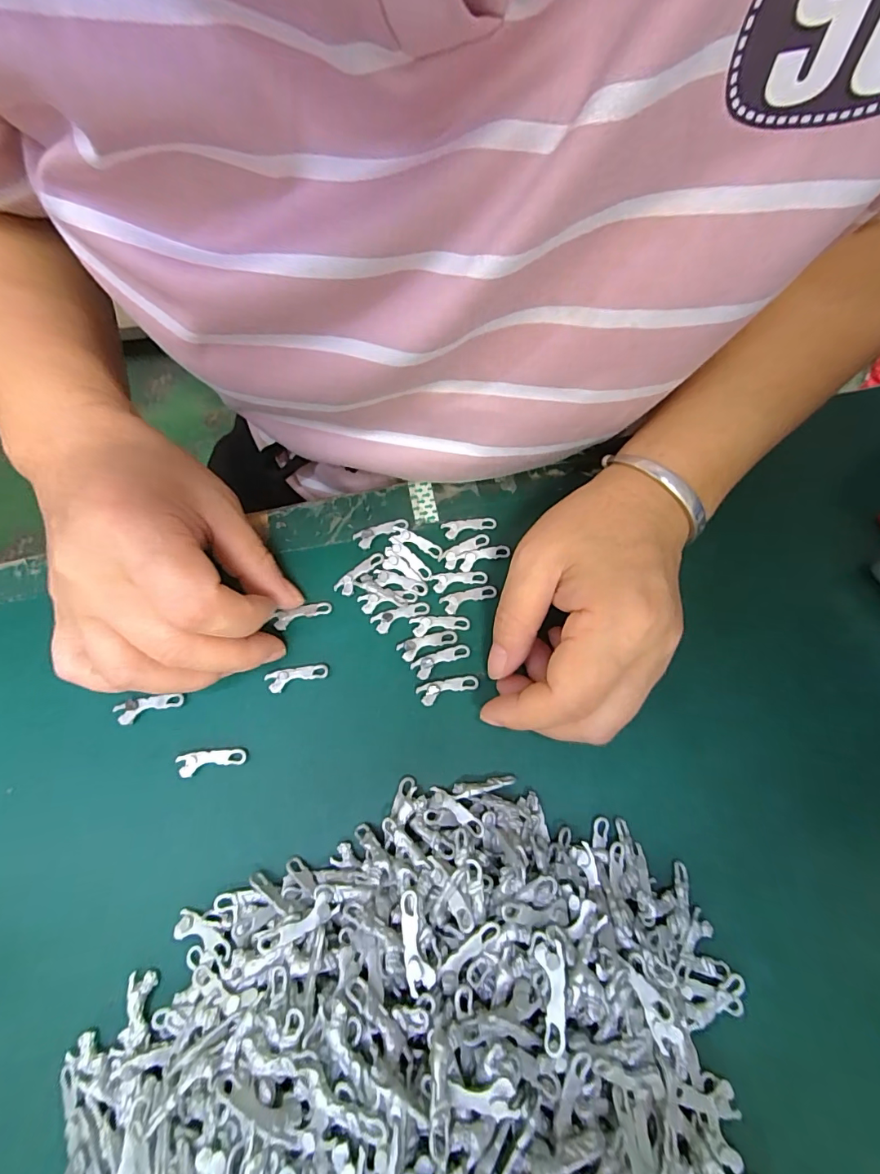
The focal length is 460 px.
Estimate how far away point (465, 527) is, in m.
0.238
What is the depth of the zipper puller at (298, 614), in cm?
22.3
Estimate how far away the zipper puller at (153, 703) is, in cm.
20.8
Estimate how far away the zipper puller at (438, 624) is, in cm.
22.2
